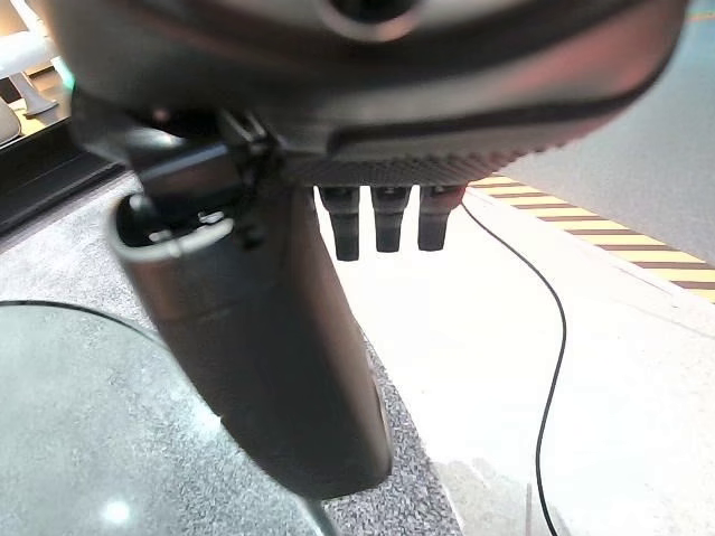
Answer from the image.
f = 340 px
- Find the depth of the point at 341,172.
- The point at 341,172 has a depth from the camera of 67 mm.
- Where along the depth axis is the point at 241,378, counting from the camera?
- In this image, the depth of the point at 241,378 is roughly 68 mm.
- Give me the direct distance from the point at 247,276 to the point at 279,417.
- The Euclidean distance from the point at 247,276 to the point at 279,417 measures 35 mm.
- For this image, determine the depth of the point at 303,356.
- The distance from the camera to the point at 303,356 is 71 mm.
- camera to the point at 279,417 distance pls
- The distance from the camera to the point at 279,417 comes out to 74 mm.
